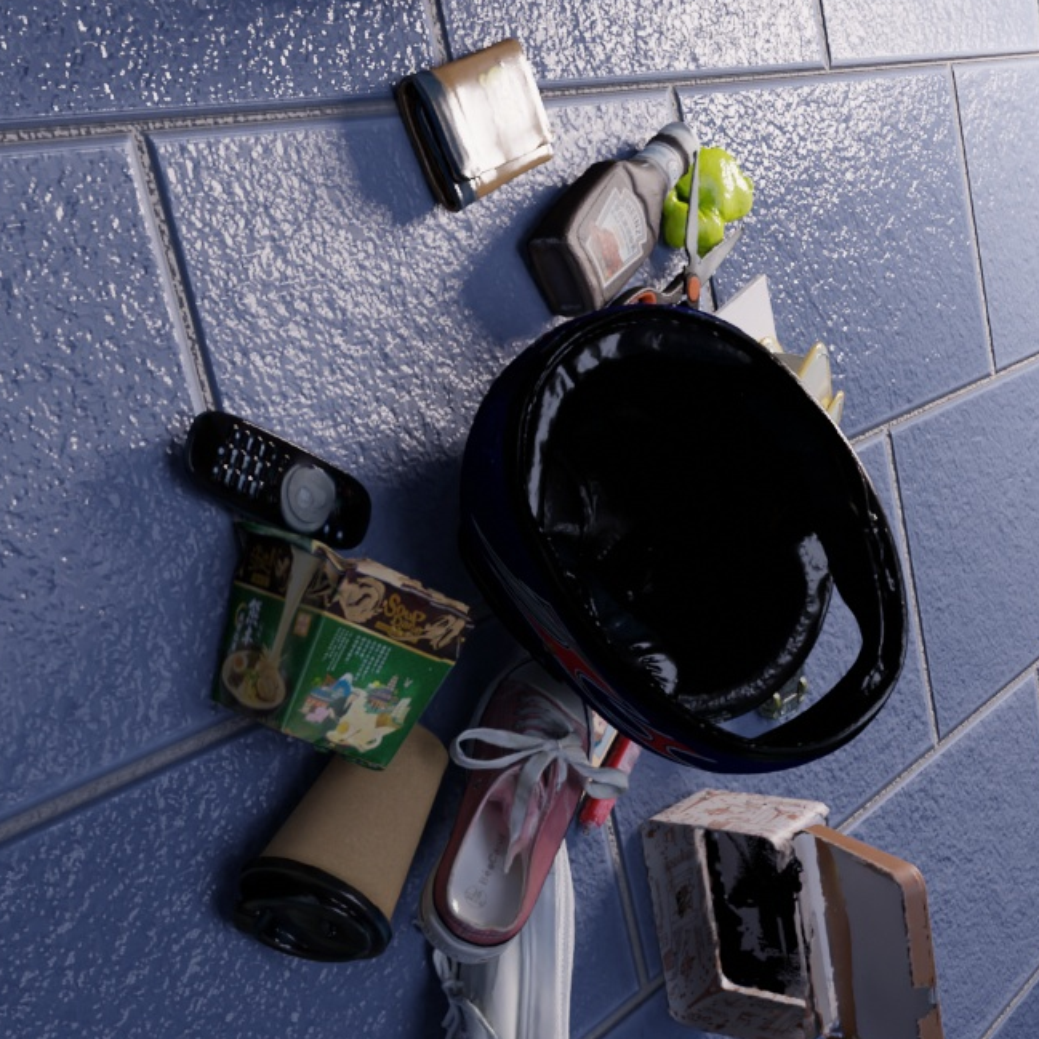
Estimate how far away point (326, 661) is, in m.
0.784
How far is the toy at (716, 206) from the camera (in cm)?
117.0
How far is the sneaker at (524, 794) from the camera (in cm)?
91.4
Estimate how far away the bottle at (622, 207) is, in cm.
108.2
